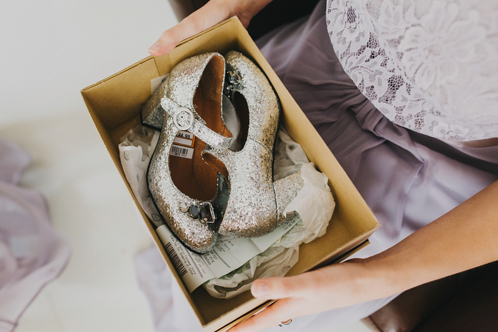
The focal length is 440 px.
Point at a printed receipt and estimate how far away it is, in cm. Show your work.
Pixel: (217, 256)
Edges: (173, 264), (300, 219)
Size in pixels = sqrt((300 - 173)^2 + (264 - 219)^2) = 135 px
Physical size ≈ 15.2 cm
Depth = focal length * physical size / size in pixels = 440 * 15.2 / 135 = 49.5 cm
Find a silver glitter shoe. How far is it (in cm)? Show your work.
Pixel: (186, 174)
Edges: (188, 246), (191, 57)
Size in pixels = sqrt((191 - 188)^2 + (246 - 57)^2) = 189 px
Physical size ≈ 22.1 cm
Depth = focal length * physical size / size in pixels = 440 * 22.1 / 189 = 51.4 cm
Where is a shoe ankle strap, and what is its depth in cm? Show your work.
Pixel: (193, 124)
Edges: (161, 101), (227, 147)
Size in pixels = sqrt((227 - 161)^2 + (147 - 101)^2) = 80 px
Physical size ≈ 9.2 cm
Depth = focal length * physical size / size in pixels = 440 * 9.2 / 80 = 50.6 cm
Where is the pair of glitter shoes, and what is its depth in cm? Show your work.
Pixel: (214, 153)
Edges: (209, 54), (225, 234)
Size in pixels = sqrt((225 - 209)^2 + (234 - 54)^2) = 181 px
Physical size ≈ 21.2 cm
Depth = focal length * physical size / size in pixels = 440 * 21.2 / 181 = 51.5 cm
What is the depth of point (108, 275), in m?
0.723
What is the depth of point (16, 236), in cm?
70.3
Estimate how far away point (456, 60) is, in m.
0.353
